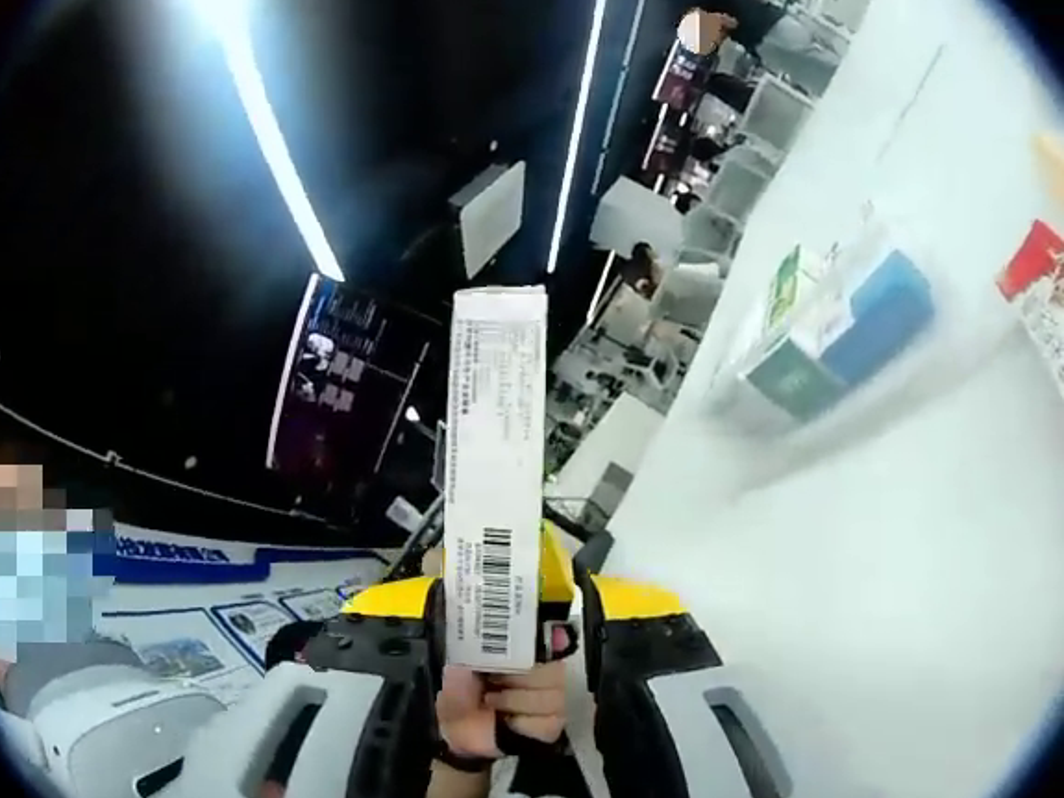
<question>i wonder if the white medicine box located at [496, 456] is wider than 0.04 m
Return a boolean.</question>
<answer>False</answer>
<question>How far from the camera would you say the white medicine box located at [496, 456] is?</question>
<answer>~4.1 in.</answer>
